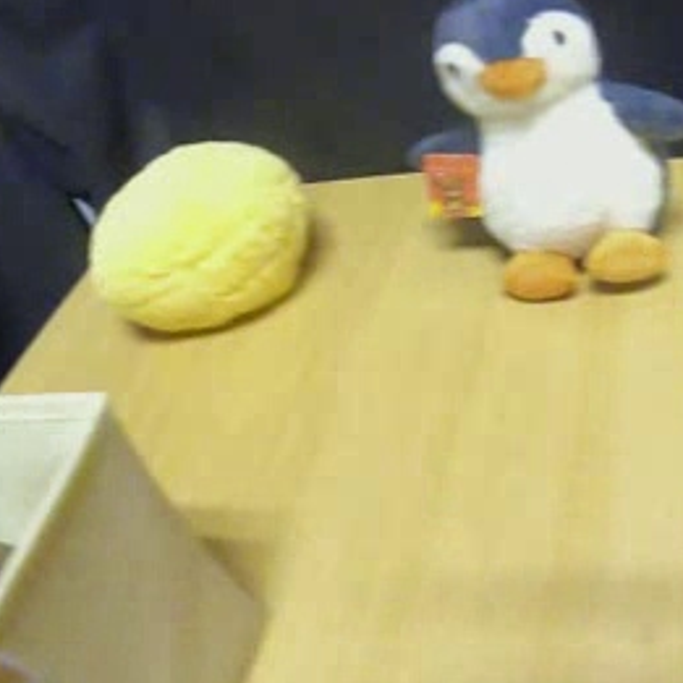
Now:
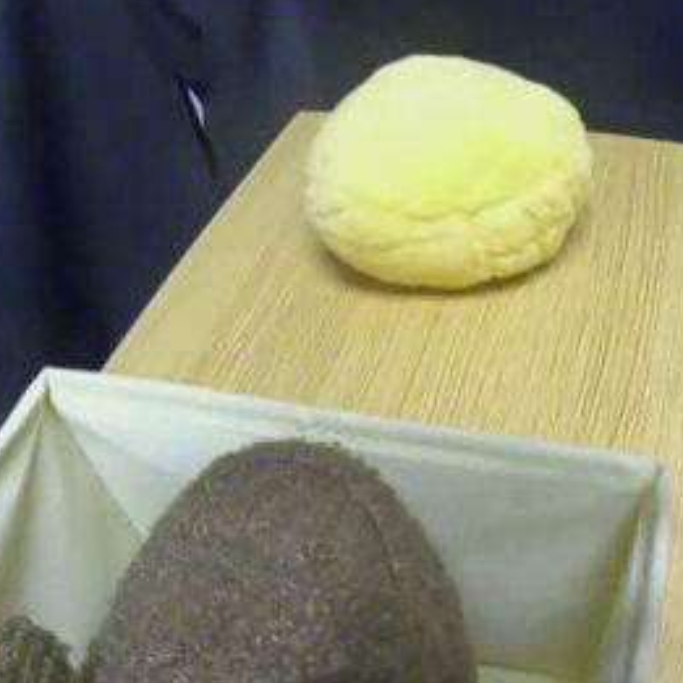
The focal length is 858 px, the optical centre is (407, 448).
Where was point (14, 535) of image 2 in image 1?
out of view
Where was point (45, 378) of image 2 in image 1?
out of view
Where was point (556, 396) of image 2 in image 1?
[271, 396]
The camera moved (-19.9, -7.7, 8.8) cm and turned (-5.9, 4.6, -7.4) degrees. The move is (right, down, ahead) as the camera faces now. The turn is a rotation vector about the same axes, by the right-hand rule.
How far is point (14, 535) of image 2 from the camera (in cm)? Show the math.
Match in image 1: out of view, so can't triangulate
Depth ≈ 26.7 cm
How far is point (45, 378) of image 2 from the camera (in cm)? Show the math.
Match in image 1: out of view, so can't triangulate
Depth ≈ 27.0 cm
